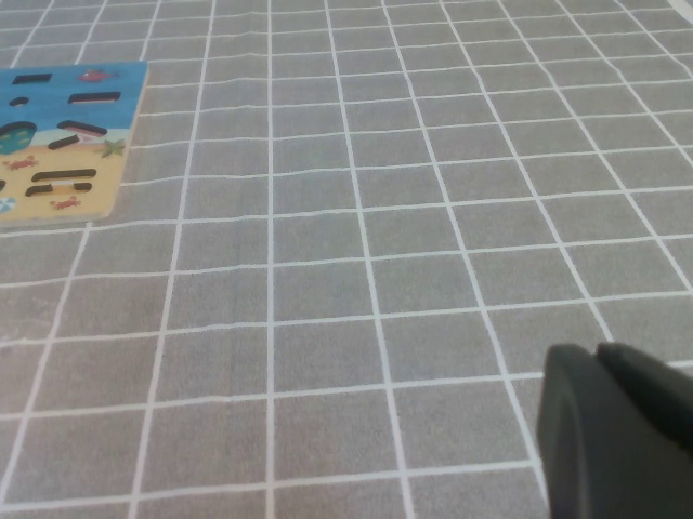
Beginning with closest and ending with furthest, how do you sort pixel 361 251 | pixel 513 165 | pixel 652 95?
pixel 361 251 < pixel 513 165 < pixel 652 95

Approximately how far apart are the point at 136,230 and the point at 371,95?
0.189 metres

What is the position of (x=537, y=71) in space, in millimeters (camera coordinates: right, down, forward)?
(139, -137, 460)

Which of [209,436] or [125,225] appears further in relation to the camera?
[125,225]

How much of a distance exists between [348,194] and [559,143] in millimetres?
135

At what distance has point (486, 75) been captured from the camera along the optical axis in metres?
0.459

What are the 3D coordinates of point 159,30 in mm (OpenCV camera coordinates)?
(-142, -189, 527)

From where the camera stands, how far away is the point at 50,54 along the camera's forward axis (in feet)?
1.637

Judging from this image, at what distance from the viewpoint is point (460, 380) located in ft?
0.874

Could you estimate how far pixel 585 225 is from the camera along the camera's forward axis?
337 millimetres

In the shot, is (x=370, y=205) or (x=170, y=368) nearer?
(x=170, y=368)

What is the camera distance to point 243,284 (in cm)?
31.0

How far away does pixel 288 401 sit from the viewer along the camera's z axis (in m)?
0.261

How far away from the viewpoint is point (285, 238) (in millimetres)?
334

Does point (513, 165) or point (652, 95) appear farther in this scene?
point (652, 95)

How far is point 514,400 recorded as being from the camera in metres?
0.258

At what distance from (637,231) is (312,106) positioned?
21.5cm

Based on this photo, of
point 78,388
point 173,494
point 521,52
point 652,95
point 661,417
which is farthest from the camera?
point 521,52

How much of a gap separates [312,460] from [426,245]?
13.1cm

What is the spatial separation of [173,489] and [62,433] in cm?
5.3

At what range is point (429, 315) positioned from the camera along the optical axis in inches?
11.55

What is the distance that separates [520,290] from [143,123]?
260 millimetres

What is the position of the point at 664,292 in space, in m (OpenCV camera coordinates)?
(0.149, 0.012, 0.300)
